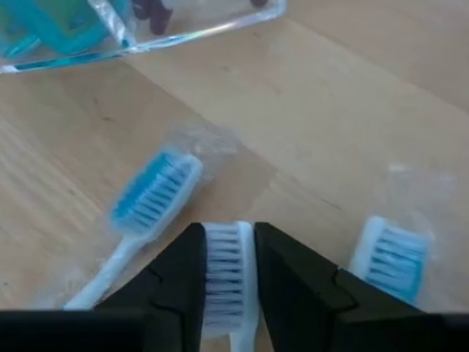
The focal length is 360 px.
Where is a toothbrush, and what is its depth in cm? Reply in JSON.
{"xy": [230, 283], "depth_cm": 9.6}
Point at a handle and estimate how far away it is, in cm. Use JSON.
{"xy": [84, 301], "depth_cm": 11.3}
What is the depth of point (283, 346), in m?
0.080
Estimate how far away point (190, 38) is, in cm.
12.7
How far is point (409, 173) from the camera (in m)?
0.099
